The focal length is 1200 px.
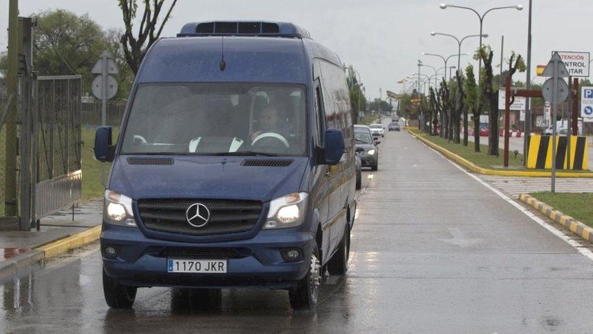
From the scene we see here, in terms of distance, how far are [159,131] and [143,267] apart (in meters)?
1.50

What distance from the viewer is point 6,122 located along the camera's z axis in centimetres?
1678

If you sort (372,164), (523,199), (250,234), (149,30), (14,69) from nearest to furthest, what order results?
1. (250,234)
2. (14,69)
3. (523,199)
4. (149,30)
5. (372,164)

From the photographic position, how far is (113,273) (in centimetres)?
963

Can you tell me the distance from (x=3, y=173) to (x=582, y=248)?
18.8 m

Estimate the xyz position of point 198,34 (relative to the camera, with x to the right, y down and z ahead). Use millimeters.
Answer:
(-944, -1274, 11578)

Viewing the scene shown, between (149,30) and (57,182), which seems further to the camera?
(149,30)

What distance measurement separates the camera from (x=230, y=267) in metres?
9.41

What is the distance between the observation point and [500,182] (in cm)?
3388

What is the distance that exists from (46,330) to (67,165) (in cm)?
893

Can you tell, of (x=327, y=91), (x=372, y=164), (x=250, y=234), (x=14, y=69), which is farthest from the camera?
(x=372, y=164)

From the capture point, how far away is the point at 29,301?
1060cm

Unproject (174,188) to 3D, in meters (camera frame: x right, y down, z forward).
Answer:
(-0.96, 0.17, 9.48)

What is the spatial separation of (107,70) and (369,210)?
19.1 ft

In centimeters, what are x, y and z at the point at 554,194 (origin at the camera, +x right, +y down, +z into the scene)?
(556, 60, 2595)

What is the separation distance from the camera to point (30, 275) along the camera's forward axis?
495 inches

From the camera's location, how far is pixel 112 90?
2380 cm

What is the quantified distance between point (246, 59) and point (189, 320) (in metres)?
2.46

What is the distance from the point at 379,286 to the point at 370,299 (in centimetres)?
98

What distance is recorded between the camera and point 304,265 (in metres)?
9.60

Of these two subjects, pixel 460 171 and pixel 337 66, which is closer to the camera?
pixel 337 66

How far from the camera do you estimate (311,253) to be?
32.3ft

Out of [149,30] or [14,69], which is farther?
[149,30]
